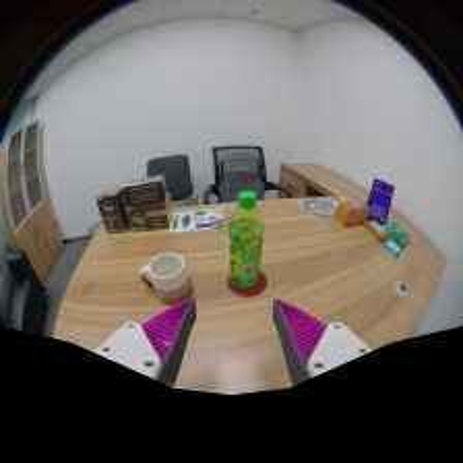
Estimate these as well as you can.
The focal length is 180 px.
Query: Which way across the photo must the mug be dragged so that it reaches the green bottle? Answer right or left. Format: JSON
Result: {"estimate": "right"}
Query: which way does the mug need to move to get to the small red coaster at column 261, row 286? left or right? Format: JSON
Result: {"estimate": "right"}
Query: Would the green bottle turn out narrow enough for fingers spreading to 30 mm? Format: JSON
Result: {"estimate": false}
